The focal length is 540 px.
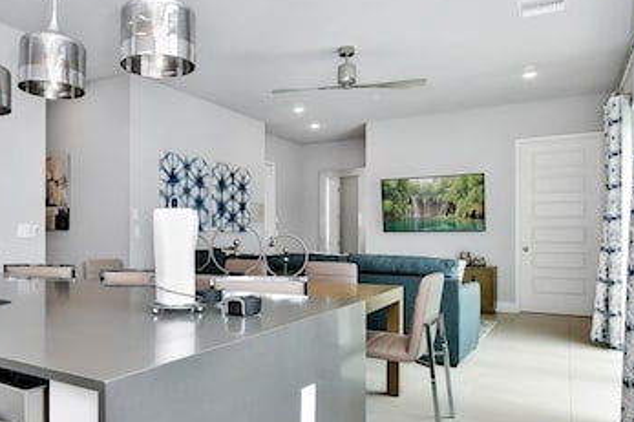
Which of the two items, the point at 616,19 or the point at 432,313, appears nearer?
the point at 432,313

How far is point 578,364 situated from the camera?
461 centimetres

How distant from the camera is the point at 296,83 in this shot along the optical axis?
6368 mm

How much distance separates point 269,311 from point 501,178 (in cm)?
696

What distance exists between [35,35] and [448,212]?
6795mm

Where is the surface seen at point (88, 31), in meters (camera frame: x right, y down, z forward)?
(-1.94, -1.52, 4.40)

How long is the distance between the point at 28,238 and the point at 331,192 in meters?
6.64

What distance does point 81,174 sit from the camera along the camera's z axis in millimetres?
5758

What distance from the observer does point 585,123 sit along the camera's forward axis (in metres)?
7.52

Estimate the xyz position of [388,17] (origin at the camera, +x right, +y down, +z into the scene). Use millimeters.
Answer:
(522, -1534, 4614)

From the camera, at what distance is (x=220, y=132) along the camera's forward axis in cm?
726

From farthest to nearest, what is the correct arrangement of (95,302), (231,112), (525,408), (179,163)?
(231,112) > (179,163) > (525,408) > (95,302)

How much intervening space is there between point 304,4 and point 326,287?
2350 millimetres

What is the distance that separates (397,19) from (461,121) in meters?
3.69

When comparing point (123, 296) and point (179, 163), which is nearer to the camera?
point (123, 296)

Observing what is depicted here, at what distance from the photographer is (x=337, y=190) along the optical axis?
1044 cm

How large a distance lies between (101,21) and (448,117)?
5291 millimetres

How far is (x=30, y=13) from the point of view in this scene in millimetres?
4035

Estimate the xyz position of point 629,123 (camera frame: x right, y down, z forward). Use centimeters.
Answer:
(286, -80, 582)

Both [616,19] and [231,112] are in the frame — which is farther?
[231,112]

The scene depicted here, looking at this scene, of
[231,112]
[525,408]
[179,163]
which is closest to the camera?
[525,408]

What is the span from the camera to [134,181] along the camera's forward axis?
5549 millimetres

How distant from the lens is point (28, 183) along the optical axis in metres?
4.37
